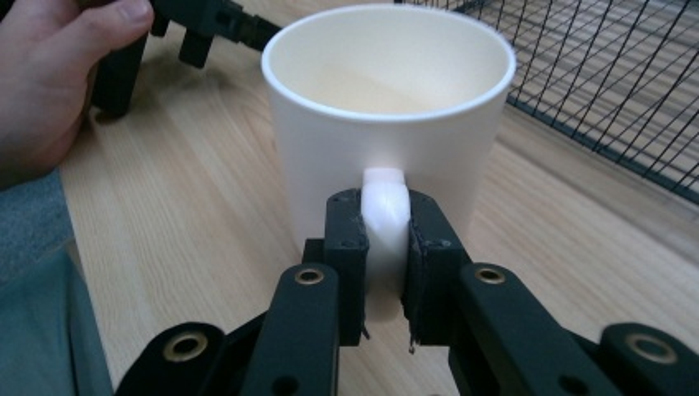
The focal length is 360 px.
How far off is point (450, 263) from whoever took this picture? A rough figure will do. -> 0.07 m
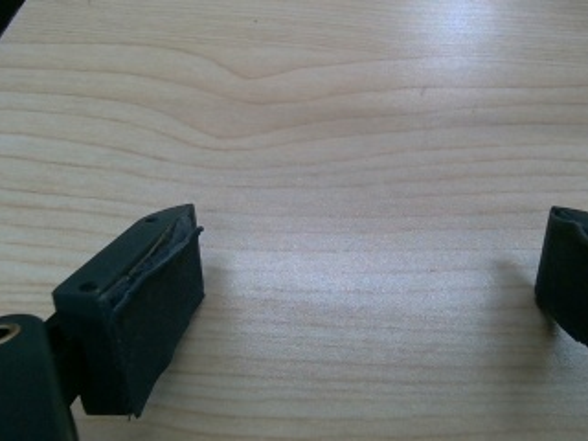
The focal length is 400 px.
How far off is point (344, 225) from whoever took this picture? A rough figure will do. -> 0.11 m
